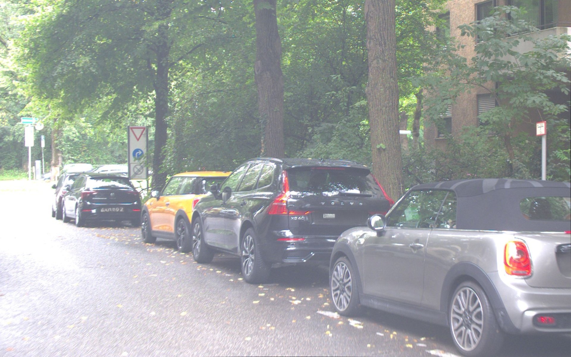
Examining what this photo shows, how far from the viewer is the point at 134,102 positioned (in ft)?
113

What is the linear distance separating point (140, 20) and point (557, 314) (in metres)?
28.2

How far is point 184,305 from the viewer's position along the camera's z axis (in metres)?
11.1

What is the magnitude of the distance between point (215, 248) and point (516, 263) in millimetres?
8423

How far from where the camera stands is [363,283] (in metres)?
10.1

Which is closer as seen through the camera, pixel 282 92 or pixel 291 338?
pixel 291 338

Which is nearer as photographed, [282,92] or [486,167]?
[486,167]

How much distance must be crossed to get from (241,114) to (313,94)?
2054mm

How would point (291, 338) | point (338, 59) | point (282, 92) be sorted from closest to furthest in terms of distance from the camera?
point (291, 338), point (282, 92), point (338, 59)

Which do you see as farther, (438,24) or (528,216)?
(438,24)

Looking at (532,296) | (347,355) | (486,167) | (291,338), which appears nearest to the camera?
(532,296)

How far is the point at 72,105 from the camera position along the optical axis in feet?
114

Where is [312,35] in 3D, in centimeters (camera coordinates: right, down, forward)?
(84, -403, 2967)

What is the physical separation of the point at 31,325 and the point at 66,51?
24.3 metres

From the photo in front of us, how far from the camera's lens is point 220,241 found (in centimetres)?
1522

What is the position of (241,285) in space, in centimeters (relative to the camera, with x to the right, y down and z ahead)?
(-54, 138, 1282)

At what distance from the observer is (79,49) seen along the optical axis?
35.0 m

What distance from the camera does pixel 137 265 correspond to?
606 inches

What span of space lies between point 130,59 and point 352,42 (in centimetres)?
721

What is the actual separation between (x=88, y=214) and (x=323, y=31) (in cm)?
804

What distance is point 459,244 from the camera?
845cm

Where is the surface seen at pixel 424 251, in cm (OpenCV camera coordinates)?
(124, 67, 898)

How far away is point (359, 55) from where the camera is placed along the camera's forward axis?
27593 mm
